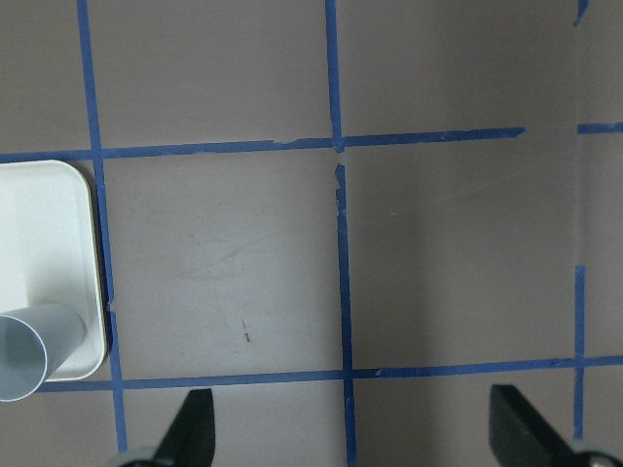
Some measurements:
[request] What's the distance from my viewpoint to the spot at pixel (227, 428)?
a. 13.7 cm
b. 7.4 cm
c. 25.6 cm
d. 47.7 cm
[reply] d
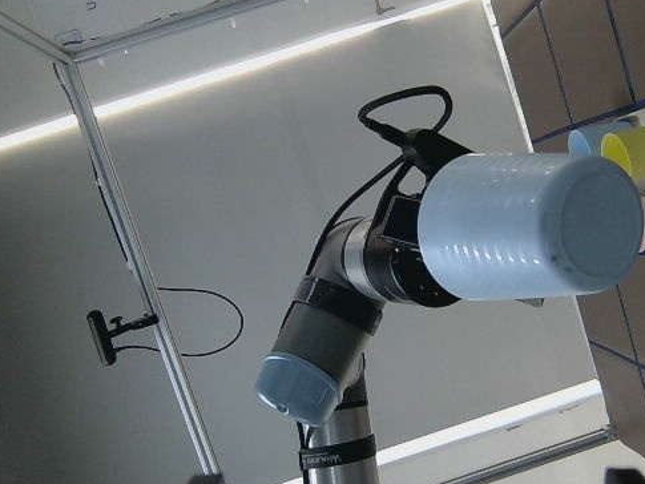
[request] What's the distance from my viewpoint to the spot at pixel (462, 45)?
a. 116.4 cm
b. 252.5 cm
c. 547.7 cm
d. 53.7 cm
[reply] b
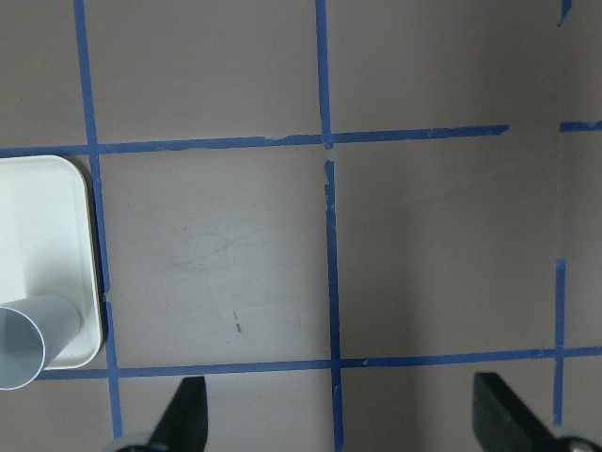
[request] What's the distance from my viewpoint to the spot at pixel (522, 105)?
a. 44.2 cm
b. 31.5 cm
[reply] a
